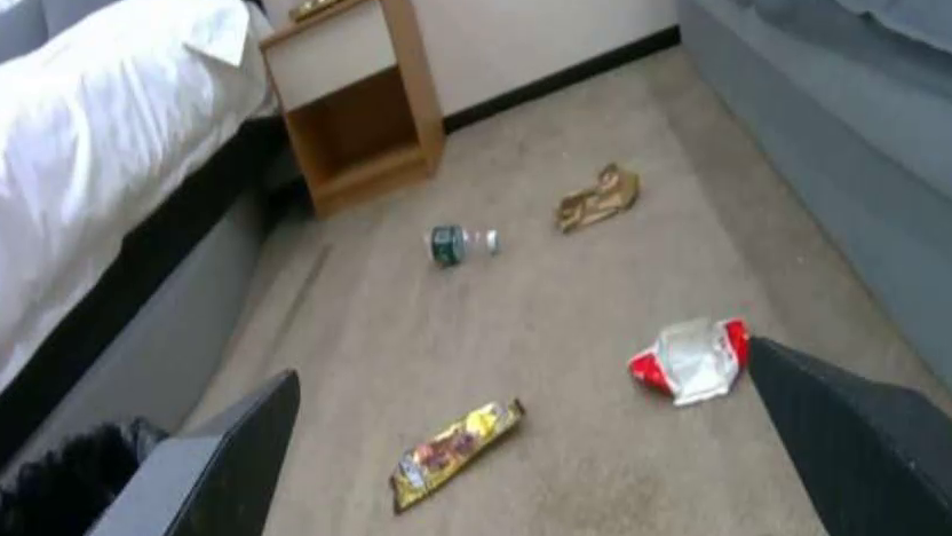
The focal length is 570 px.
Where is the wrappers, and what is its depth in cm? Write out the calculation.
Pixel: (454, 455)
Edges: (440, 433), (465, 467)
Size in pixels = sqrt((465 - 440)**2 + (467 - 433)**2) = 42 px
Actual size ~ 6.3 cm
Distance = focal length * actual size / size in pixels = 570 * 6.3 / 42 = 85.5 cm
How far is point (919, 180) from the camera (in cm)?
58.1
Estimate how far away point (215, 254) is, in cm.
141.8
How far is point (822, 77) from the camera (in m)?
0.729
